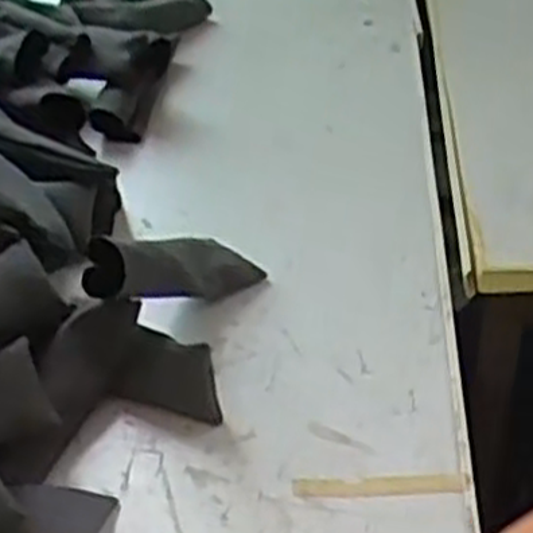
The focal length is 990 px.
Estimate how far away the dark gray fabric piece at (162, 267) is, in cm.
50.2
